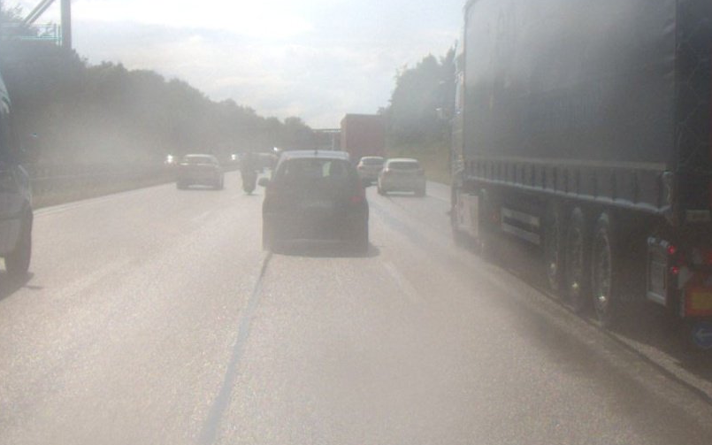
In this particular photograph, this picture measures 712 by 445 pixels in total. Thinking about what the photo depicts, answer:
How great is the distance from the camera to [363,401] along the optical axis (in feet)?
31.1

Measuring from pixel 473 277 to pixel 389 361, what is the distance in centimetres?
791

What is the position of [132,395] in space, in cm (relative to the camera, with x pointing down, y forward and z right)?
(109, 952, -149)

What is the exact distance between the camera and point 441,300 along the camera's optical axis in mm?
16225

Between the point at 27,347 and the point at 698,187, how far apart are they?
5393mm

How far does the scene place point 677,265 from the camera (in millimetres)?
10323

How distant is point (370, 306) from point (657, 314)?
209 inches

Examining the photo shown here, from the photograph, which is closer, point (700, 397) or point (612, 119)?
point (700, 397)

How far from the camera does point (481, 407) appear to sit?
9.03m

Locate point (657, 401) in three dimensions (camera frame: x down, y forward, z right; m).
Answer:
(1.18, 10.02, 2.09)

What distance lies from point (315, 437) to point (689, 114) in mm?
3976

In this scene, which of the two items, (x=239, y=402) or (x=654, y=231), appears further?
(x=654, y=231)

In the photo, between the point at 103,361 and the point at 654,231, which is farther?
the point at 103,361

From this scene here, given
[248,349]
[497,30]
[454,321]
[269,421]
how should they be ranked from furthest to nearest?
[497,30]
[454,321]
[248,349]
[269,421]

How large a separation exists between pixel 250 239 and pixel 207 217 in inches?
378

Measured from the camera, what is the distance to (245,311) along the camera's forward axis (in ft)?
47.3

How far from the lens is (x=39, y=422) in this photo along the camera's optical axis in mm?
8251

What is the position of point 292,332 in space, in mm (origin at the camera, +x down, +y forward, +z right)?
(918, 12673, -567)

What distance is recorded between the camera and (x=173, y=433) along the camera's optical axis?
8.10m

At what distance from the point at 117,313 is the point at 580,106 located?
4.99m

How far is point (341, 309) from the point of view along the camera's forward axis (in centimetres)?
1473

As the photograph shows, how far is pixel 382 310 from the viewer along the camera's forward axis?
14613 mm

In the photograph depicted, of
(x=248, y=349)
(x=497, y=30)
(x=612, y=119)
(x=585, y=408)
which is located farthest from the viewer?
(x=497, y=30)
